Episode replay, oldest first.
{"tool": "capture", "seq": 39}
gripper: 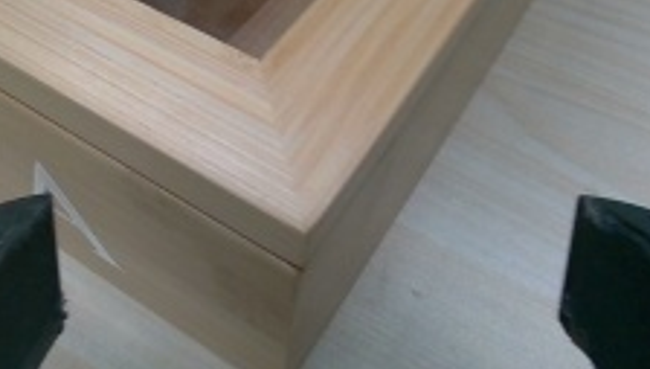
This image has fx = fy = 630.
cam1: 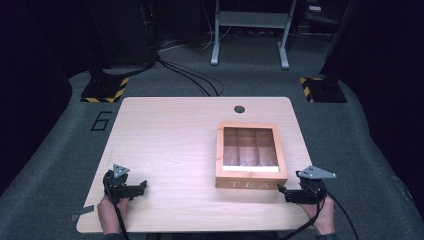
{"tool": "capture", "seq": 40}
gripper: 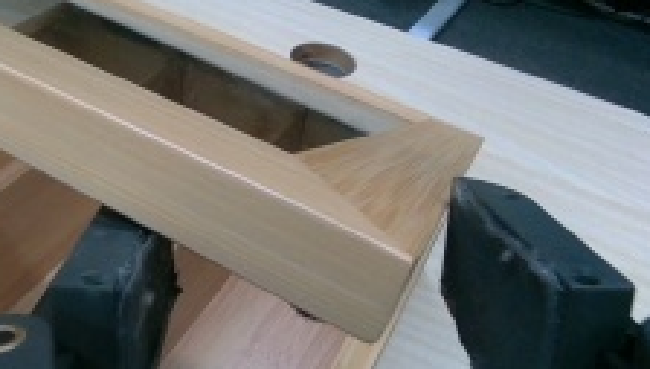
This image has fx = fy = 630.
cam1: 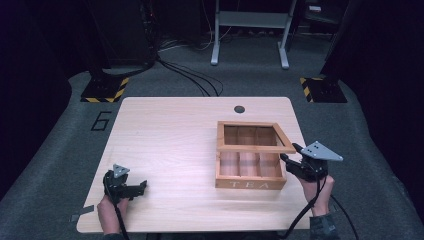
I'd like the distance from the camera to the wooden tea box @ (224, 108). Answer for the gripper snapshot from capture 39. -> 99 mm
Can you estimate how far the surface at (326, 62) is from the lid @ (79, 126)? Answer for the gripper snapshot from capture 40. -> 407 mm
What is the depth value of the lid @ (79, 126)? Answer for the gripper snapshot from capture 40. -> 83 mm
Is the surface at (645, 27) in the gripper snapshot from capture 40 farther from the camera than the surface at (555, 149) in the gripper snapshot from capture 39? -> Yep
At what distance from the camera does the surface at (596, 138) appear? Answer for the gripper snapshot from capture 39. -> 219 mm
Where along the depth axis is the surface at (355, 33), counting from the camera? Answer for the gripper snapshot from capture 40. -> 520 mm
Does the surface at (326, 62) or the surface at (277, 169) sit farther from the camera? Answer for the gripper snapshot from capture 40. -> The surface at (326, 62)
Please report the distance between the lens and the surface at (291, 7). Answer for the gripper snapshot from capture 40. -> 535 mm
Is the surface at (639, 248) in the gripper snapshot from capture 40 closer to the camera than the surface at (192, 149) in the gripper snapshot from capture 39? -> Nope
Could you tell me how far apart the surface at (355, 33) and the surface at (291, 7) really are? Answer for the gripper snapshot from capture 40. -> 61 mm
